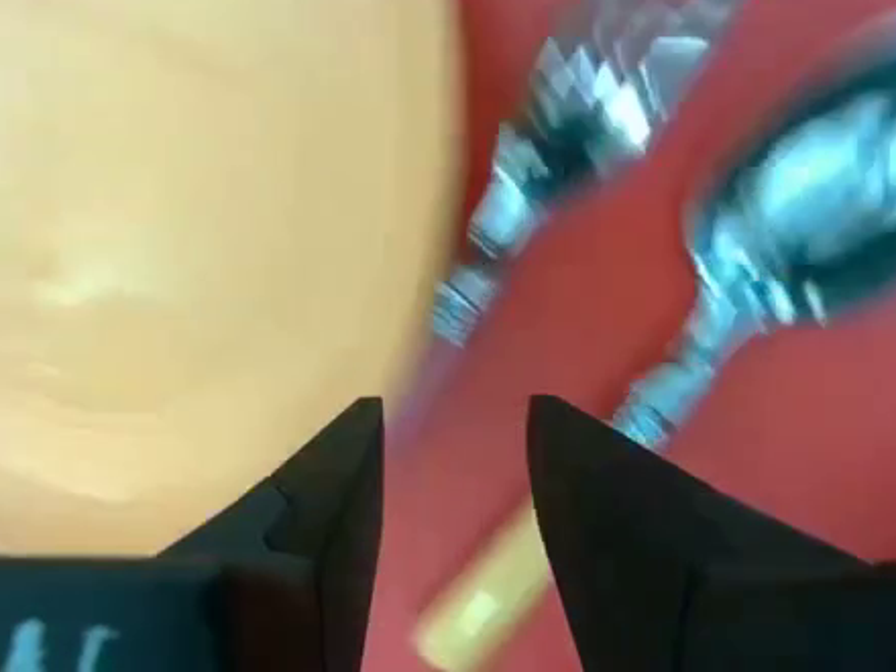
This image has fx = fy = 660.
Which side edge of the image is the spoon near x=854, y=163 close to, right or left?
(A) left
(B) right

(B) right

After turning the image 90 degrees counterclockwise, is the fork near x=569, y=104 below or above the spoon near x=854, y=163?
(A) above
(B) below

(B) below

